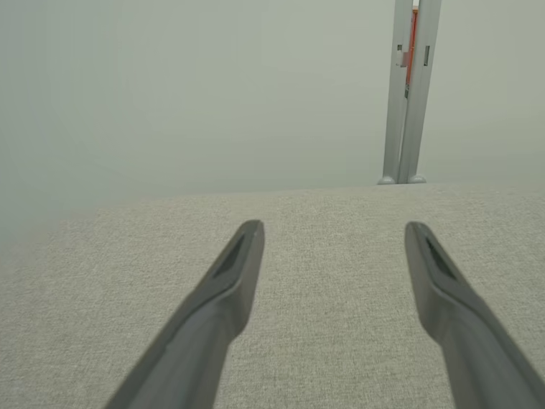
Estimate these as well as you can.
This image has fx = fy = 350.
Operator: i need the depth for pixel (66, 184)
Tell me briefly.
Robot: About 794 millimeters.
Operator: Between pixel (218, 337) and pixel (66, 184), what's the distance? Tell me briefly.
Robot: Estimated: 836 millimeters.
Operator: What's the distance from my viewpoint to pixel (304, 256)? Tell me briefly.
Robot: About 308 millimeters from the camera.
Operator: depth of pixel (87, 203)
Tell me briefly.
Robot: I'd say 810 millimeters.
